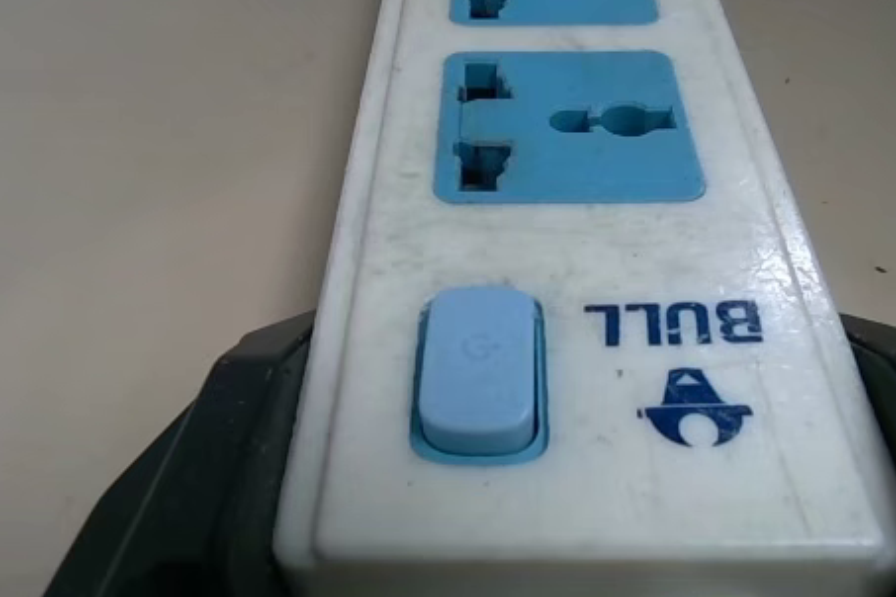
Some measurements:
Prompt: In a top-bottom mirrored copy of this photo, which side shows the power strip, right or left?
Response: Right

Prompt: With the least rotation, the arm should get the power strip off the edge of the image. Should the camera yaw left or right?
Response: Left

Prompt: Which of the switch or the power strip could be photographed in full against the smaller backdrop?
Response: The switch

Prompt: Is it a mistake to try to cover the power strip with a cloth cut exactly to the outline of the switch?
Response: Yes

